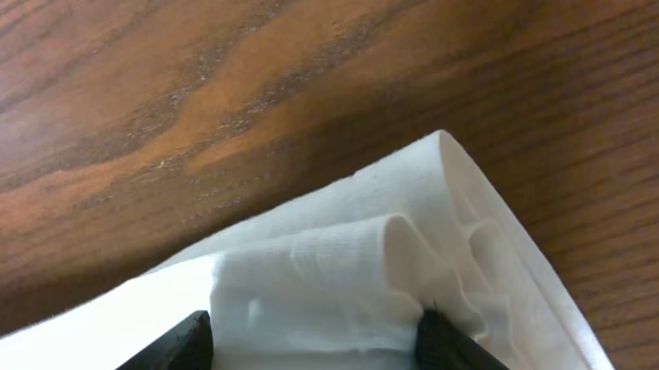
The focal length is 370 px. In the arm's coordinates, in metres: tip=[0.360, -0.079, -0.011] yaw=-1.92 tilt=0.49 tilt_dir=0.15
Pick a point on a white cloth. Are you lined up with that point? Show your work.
White cloth: pixel (315, 280)
Spot straight below the gripper: (317, 341)
Offset right in the image: about 0.000 m
Offset up in the image: about 0.016 m
Image right, in the arm's axes = (cos(yaw), sin(yaw)) = (cos(-1.92), sin(-1.92)) = (-0.342, -0.940)
Image up, in the arm's axes = (-sin(yaw), cos(yaw)) = (0.940, -0.342)
Move = offset right * image right + offset up * image up = 0.000 * (-0.342, -0.940) + 0.016 * (0.940, -0.342) = (0.015, -0.005) m
Goal = tip + move = (0.360, -0.079) + (0.015, -0.005) = (0.375, -0.084) m
Length of the move = sqrt(0.015^2 + (-0.005)^2) = 0.016 m
Lined up (within 0.02 m)? 0.016 < 0.02, so yes
